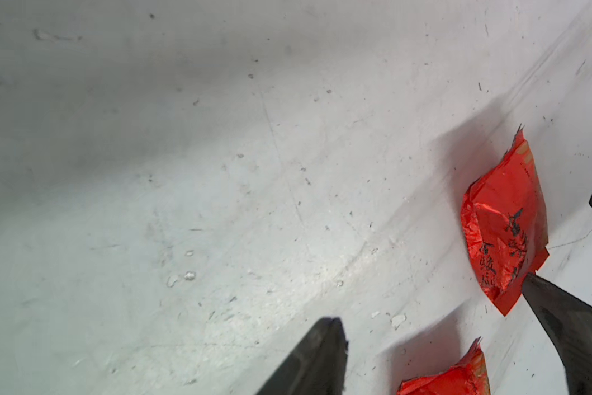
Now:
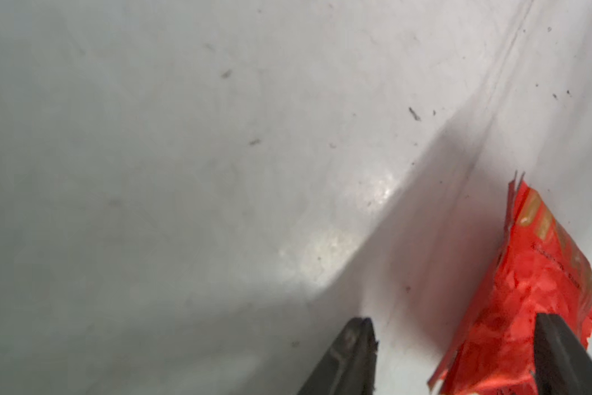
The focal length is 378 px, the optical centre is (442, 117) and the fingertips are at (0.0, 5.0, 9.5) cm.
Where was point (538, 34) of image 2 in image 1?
[541, 81]
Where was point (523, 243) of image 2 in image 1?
[515, 161]
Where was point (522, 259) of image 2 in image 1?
[512, 169]
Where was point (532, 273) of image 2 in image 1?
[515, 178]
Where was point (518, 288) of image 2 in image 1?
[505, 184]
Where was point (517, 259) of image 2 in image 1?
[509, 168]
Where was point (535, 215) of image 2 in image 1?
[524, 152]
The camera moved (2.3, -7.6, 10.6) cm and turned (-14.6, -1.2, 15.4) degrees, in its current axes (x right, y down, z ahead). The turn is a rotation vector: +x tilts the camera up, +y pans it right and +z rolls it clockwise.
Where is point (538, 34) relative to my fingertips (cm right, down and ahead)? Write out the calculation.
Same point in image 1: (541, 81)
Lens distortion: small
Without the rotation = (541, 81) rotated by (14.6, 1.2, -15.4) degrees = (529, -49)
Shift in y = -49 - 34 = -83 px
Pixels from centre = -49 - 117 = -166 px
Depth = (focal length × move down - pixels from centre × move ahead) / shift = (378 × (-7.6) - (-166) × 10.6) / (-83) = (-2872.8 - (-1759.6)) / (-83) = -1113.2 / (-83) = 13.4 cm
Right of the camera ≈ 3.4 cm
Down from the camera ≈ -2.7 cm
From the fingertips = (right, down, depth) - fingertips = (3.4, -2.7, 13.4) - (0.0, 5.0, 9.5) = (3.4, -7.7, 3.9) cm
Between the fingers? no
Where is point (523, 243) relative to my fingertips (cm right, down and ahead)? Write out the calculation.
Same point in image 1: (515, 161)
Lens distortion: small
Without the rotation = (515, 161) rotated by (14.6, 1.2, -15.4) degrees = (520, 43)
Shift in y = 43 - 243 = -200 px
Pixels from centre = 43 - 117 = -74 px
Depth = (focal length × move down - pixels from centre × move ahead) / shift = (378 × (-7.6) - (-74) × 10.6) / (-200) = (-2872.8 - (-784.4)) / (-200) = -2088.4 / (-200) = 10.4 cm
Right of the camera ≈ 2.2 cm
Down from the camera ≈ 3.3 cm
From the fingertips = (right, down, depth) - fingertips = (2.2, 3.3, 10.4) - (0.0, 5.0, 9.5) = (2.2, -1.7, 0.9) cm
Between the fingers? no
